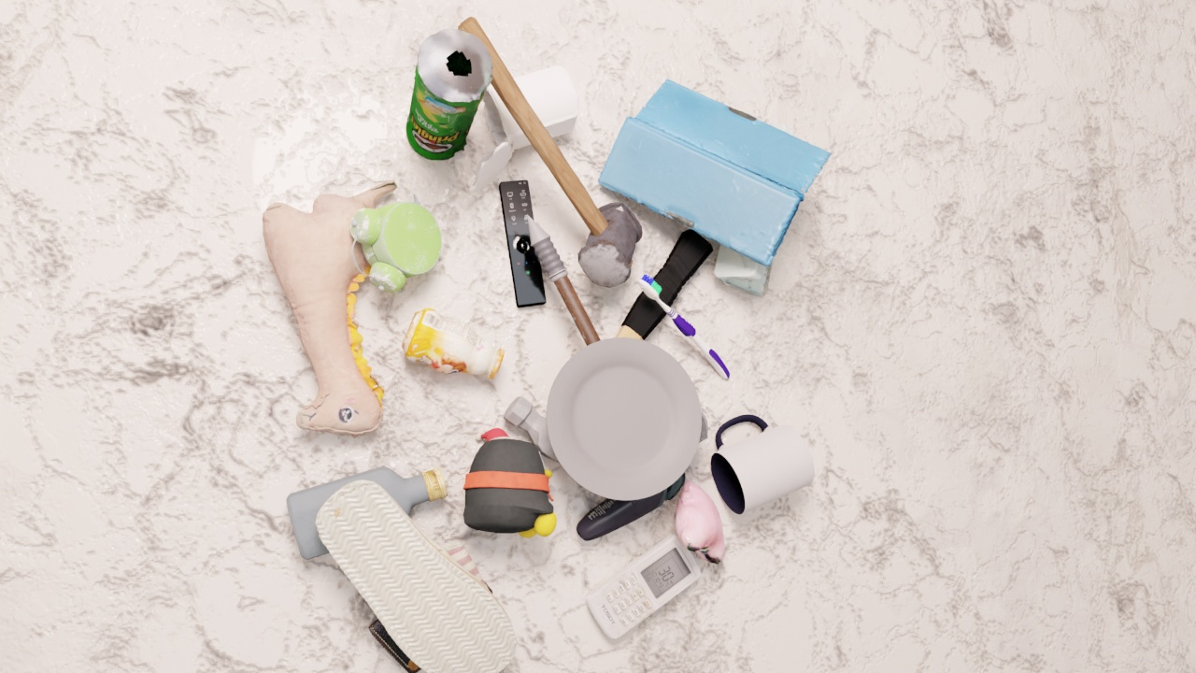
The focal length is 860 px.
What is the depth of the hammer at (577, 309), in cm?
97.4
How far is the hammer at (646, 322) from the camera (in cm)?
102.3
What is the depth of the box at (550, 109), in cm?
98.4
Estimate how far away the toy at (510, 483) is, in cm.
94.2
